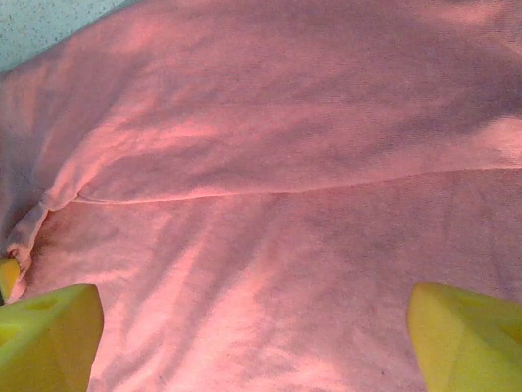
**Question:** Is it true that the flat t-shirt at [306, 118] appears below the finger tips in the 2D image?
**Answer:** No.

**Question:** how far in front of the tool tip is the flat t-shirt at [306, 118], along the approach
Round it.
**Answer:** The flat t-shirt at [306, 118]: 12 centimeters.

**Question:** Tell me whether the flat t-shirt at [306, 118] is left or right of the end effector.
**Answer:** Going by the photo, right.

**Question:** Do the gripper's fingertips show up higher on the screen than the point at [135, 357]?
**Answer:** Yes.

